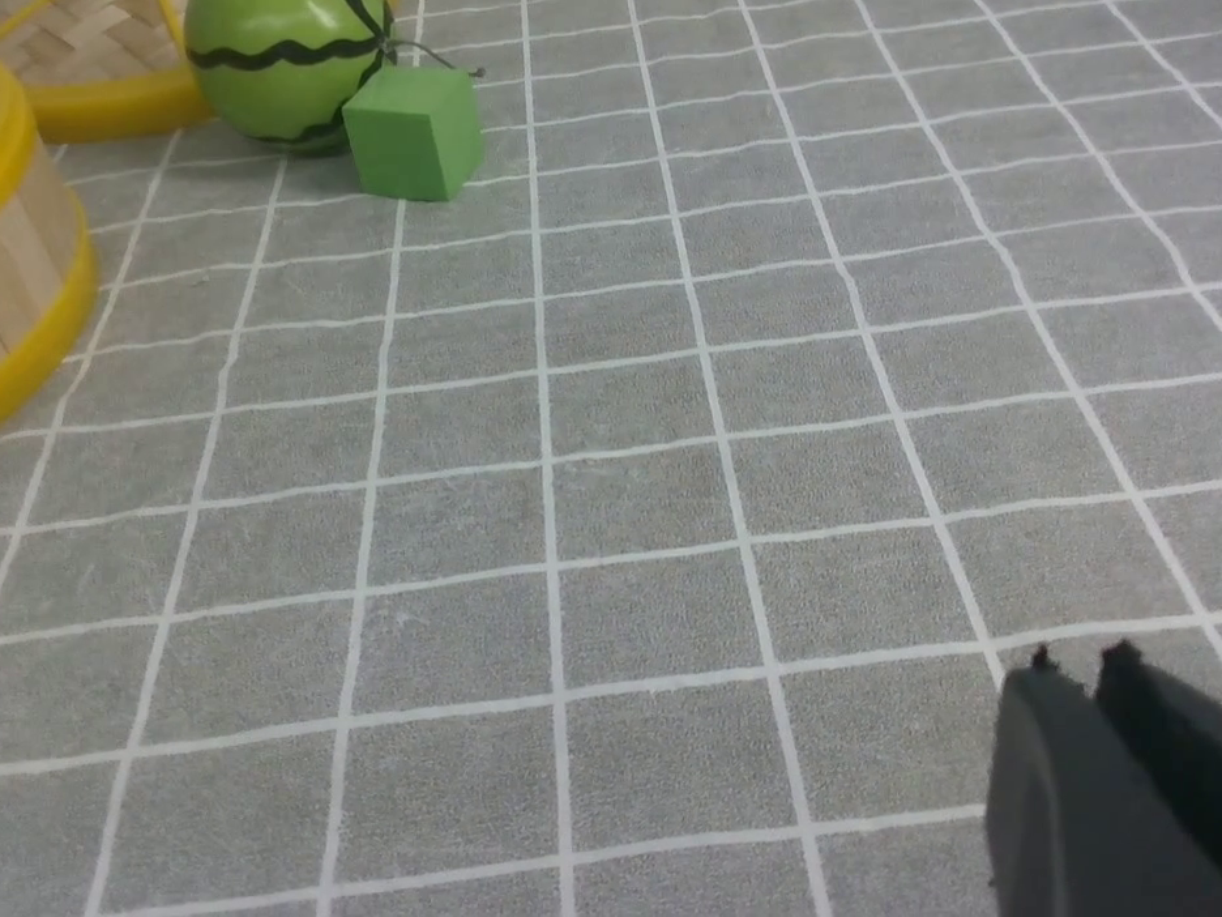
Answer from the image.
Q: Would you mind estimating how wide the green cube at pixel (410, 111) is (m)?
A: 0.048m.
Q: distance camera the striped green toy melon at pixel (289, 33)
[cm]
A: 41.2cm.
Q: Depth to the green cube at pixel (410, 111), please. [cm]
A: 40.7cm.
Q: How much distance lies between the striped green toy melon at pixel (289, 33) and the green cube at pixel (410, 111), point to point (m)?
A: 0.052m.
